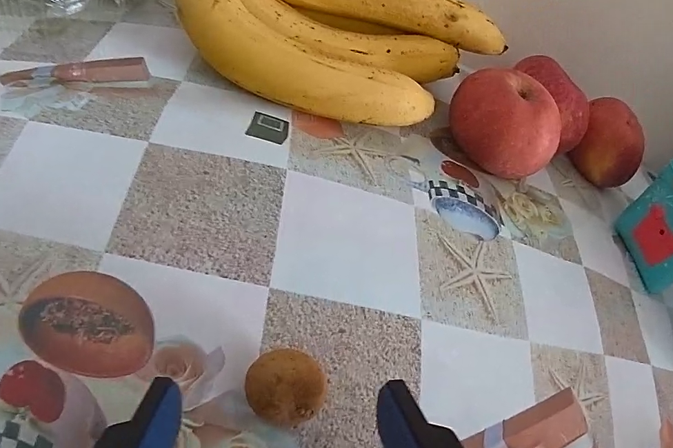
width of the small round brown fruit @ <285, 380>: 2.6 cm
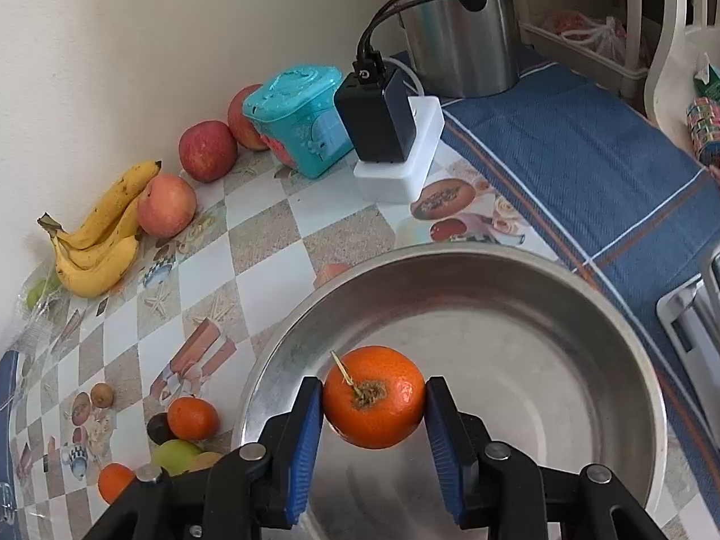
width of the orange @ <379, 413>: 3.5 cm
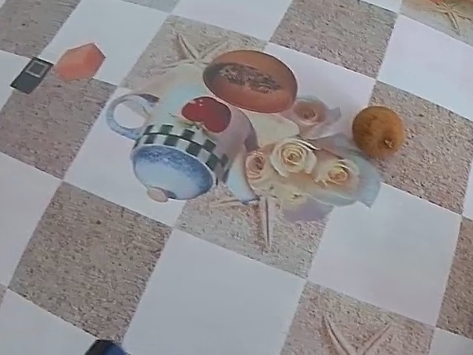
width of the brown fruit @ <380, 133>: 2.6 cm
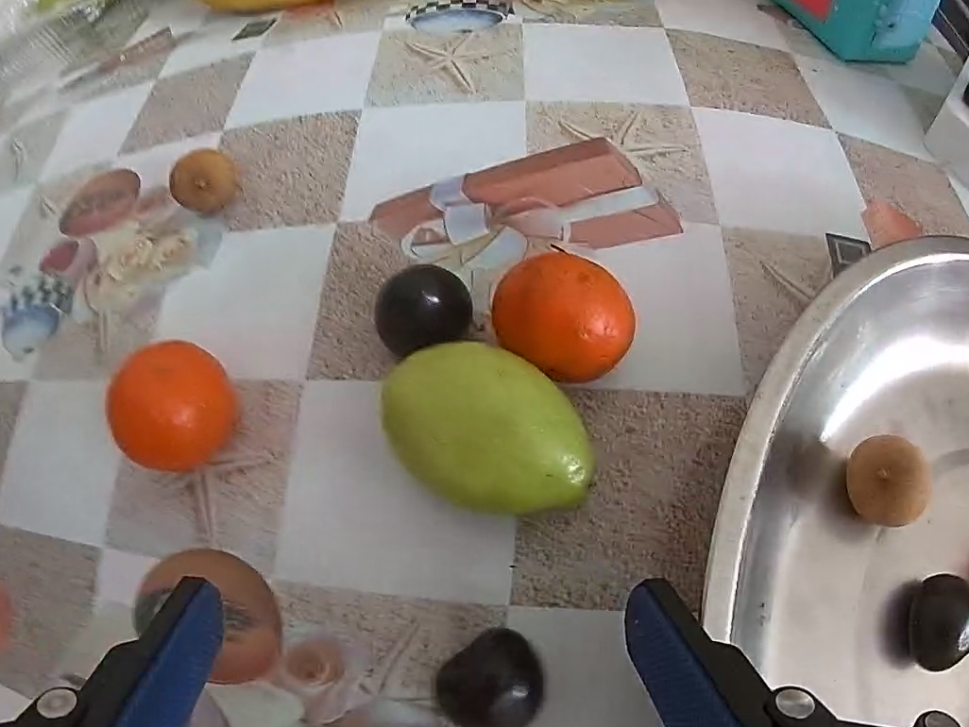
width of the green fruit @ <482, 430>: 4.6 cm
